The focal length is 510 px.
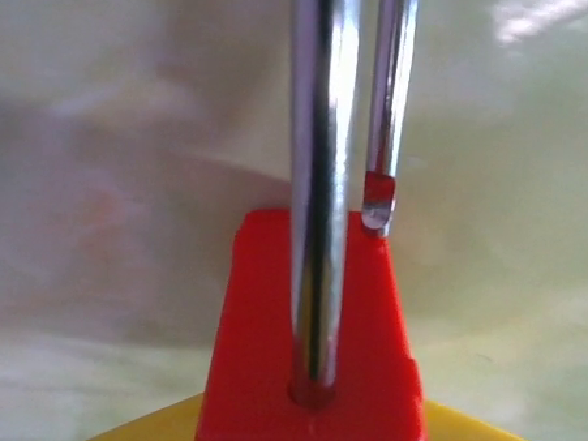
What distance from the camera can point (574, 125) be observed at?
0.07 metres

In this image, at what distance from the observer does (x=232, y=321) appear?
0.06 m

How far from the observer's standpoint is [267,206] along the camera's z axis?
75mm

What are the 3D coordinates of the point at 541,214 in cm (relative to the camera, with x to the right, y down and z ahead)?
(3.7, -0.1, 7.5)

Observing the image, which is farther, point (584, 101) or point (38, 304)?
point (38, 304)

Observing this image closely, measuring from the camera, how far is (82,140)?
0.07m

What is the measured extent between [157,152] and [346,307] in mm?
33

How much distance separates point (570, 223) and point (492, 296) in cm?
1.9

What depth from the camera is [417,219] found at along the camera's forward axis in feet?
0.25

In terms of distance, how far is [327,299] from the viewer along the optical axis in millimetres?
50

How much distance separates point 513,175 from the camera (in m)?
0.07

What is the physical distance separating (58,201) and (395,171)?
4.9 centimetres

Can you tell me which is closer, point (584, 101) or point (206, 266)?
point (584, 101)

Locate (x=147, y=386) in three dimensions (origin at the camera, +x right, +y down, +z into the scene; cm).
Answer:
(-3.1, 3.6, 11.0)

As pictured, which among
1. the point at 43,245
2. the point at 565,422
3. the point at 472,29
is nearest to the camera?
the point at 472,29

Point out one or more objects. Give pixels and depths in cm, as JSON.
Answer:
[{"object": "red lock", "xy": [309, 355], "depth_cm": 5.2}]

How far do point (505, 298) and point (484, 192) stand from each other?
0.03 m

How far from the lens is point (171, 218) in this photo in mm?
77
